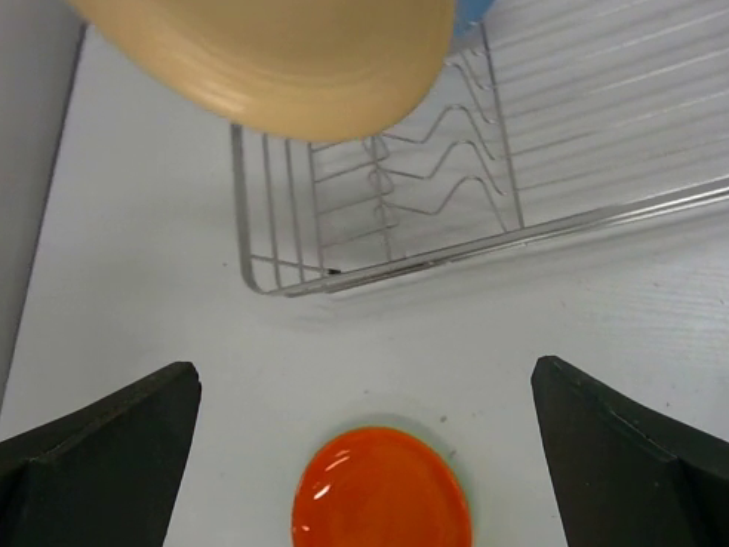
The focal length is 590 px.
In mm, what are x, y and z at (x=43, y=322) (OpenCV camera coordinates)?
(-367, 56, 677)

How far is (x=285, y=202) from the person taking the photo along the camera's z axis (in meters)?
0.558

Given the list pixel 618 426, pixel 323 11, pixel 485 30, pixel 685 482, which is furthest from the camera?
pixel 485 30

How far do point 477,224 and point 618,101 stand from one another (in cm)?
14.0

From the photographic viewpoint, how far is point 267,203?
567mm

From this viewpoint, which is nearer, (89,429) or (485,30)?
(89,429)

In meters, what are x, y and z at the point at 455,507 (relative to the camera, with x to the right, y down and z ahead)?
(0.067, 0.171, 0.420)

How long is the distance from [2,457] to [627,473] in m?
0.095

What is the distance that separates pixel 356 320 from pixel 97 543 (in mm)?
407

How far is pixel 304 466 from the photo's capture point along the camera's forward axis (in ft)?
1.630

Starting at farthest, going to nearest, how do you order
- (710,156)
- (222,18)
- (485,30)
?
1. (485,30)
2. (710,156)
3. (222,18)

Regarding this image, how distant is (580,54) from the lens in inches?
18.08

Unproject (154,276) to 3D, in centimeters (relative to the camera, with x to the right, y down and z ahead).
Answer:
(-21.7, 0.3, 61.5)

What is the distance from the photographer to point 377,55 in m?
0.261

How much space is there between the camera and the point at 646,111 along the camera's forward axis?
16.89 inches

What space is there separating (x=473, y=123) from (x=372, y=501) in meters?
0.315

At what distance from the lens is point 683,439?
8.6 centimetres

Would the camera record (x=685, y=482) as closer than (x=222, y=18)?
Yes

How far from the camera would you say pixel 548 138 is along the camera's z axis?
0.457 metres

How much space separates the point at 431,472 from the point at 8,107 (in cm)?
70.3

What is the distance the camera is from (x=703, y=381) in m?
0.379

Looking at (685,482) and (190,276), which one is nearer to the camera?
(685,482)

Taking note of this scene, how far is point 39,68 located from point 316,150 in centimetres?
48.5
